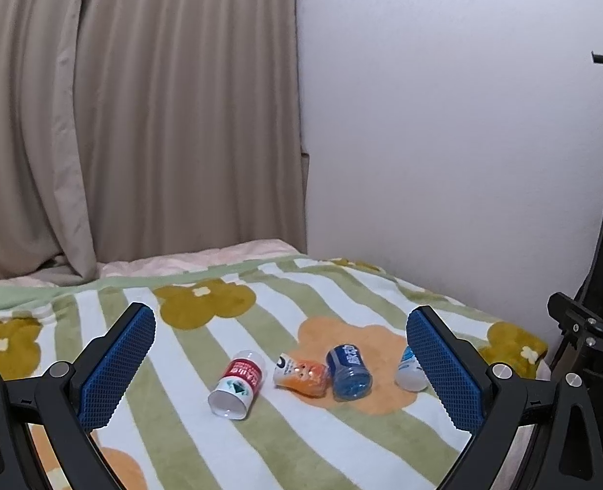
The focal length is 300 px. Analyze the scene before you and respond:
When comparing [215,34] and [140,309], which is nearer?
[140,309]

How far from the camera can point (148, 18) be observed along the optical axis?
697mm

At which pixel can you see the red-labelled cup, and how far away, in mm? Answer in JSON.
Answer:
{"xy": [236, 383], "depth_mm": 405}

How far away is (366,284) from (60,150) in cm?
93.2

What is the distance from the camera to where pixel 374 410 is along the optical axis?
420 millimetres

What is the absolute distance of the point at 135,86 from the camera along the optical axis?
0.763m

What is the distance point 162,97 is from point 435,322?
1.028 m

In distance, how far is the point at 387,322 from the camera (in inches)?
26.15

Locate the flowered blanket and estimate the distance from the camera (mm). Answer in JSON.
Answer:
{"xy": [195, 468], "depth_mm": 298}

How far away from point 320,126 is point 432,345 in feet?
3.544

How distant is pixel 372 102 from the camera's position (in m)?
0.870

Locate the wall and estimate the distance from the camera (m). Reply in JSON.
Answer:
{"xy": [438, 117], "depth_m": 0.719}

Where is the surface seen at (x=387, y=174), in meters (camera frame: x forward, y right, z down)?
(0.894, 0.271, -0.217)

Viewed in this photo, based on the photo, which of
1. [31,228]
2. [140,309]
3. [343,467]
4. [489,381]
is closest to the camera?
[489,381]

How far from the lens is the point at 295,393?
17.83 inches

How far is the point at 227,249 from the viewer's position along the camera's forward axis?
1.120 meters

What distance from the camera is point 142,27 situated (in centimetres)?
69.3

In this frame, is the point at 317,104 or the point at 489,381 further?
the point at 317,104

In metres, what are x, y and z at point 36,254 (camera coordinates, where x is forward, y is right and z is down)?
(0.671, -0.826, 0.045)

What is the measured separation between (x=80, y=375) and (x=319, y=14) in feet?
4.181
